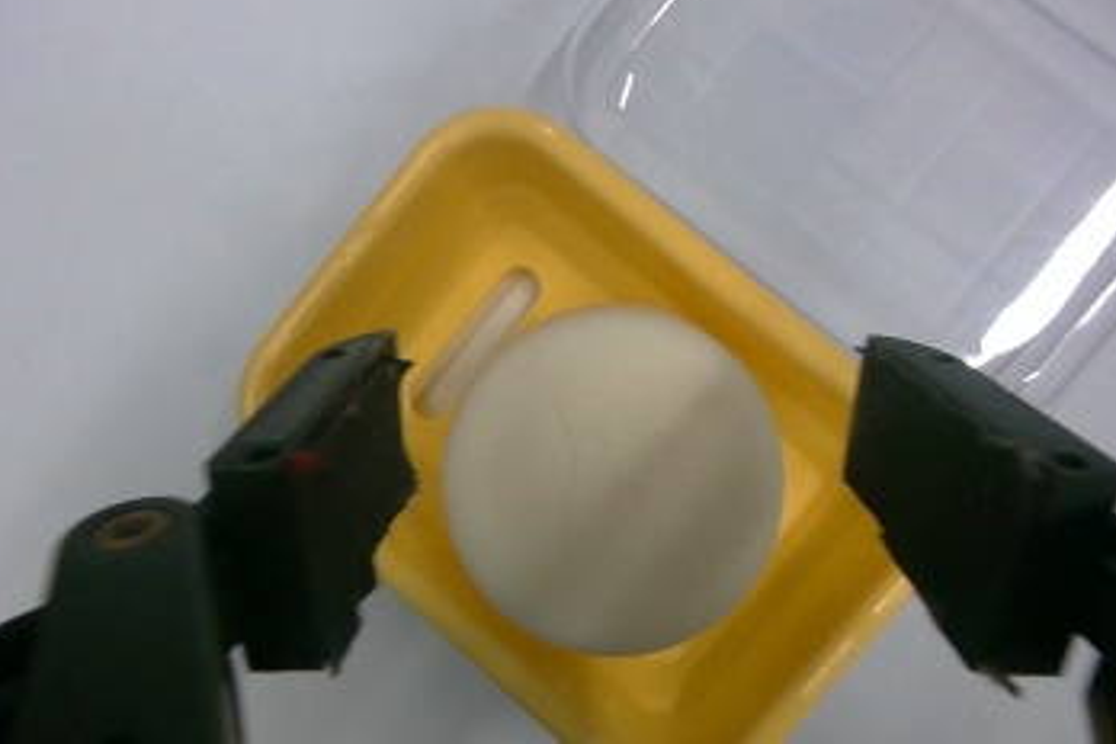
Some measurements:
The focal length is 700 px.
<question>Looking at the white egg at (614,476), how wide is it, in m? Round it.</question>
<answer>0.06</answer>
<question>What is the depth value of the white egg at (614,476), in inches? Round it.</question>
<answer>5</answer>
